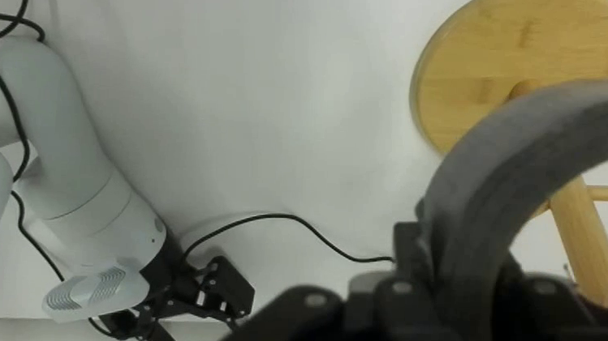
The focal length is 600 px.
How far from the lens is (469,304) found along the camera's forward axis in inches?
4.98

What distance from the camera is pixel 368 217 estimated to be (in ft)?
1.770

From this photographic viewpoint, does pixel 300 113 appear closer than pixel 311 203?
Yes

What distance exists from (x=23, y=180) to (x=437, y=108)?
0.318 metres

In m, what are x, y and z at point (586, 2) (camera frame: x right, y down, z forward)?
(0.187, -0.111, 0.389)

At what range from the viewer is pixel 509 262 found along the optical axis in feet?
0.450

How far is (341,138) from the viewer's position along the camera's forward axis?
1.599ft

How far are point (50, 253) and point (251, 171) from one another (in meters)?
0.239

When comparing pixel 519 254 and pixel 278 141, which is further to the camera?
pixel 519 254

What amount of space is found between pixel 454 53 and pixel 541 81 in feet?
0.223

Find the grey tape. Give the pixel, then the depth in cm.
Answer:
[586, 116], 11.6 cm

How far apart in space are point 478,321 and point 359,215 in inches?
16.27

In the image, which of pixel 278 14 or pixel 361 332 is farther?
pixel 278 14

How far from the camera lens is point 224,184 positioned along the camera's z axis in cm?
52.7

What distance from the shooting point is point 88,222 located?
1.573 ft

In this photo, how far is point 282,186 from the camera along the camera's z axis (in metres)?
0.524

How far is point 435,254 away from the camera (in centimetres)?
13.2

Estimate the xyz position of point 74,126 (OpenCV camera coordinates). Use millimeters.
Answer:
(-172, -33, 457)
